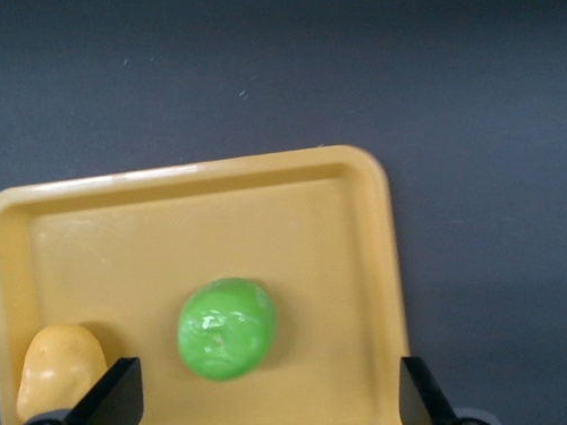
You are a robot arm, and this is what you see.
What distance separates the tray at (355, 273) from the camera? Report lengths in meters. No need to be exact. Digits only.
0.37
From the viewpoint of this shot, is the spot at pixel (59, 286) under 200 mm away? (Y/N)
N
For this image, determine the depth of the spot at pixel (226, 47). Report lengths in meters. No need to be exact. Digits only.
0.38
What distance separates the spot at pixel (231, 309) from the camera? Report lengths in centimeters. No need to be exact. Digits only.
31
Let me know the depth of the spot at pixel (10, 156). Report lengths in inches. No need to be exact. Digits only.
15
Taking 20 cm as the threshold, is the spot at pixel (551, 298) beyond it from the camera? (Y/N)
Y
